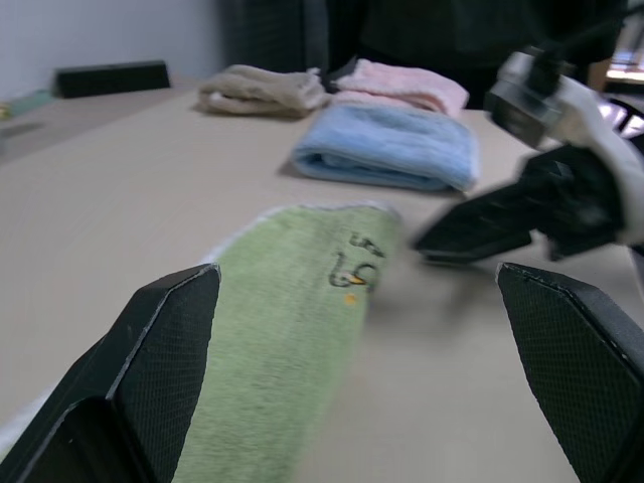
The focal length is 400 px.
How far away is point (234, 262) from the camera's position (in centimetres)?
27.0

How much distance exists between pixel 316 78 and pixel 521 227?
442mm

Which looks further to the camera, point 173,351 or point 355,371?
point 355,371

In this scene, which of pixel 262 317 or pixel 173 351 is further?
pixel 262 317

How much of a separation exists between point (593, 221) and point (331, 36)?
755 mm

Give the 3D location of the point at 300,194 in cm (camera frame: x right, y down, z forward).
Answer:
(-1.9, -4.4, 35.9)

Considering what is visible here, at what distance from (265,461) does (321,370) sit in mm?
51

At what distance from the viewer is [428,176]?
35.4 centimetres

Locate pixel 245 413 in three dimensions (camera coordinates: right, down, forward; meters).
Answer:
(-0.034, 0.075, 0.177)

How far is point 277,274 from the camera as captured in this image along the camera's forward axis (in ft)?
0.851

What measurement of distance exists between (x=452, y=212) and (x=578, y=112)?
0.272 ft

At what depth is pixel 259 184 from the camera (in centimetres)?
37.5

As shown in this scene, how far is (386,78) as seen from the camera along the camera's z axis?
1.927 feet

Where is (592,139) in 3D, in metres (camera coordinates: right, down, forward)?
(0.144, -0.056, 0.210)

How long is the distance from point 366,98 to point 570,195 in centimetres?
34.5

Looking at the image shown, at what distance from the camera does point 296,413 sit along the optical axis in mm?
177

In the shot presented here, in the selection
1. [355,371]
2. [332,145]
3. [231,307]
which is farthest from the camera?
[332,145]

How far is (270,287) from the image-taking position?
24.8 centimetres

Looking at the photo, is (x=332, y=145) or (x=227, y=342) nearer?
(x=227, y=342)

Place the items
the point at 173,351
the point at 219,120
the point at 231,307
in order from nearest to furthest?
the point at 173,351 < the point at 231,307 < the point at 219,120

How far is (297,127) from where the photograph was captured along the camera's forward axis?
0.517 m

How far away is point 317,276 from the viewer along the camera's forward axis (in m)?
0.256
